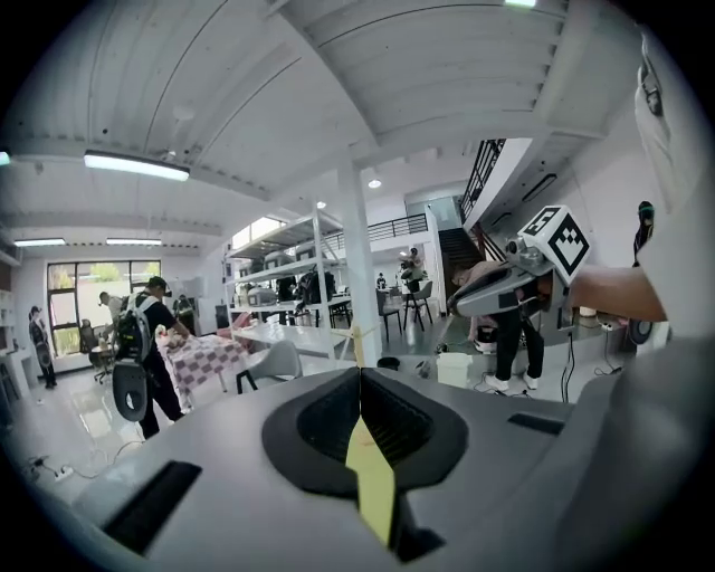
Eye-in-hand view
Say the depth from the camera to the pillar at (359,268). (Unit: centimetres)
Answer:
180.5 cm
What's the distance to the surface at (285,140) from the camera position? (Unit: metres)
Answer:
1.498 m
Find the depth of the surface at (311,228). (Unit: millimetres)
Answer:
1823 mm
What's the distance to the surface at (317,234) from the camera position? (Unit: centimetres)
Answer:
146.9 cm
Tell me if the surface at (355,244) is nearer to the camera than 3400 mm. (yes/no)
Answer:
yes
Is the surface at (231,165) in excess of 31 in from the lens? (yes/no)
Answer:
yes
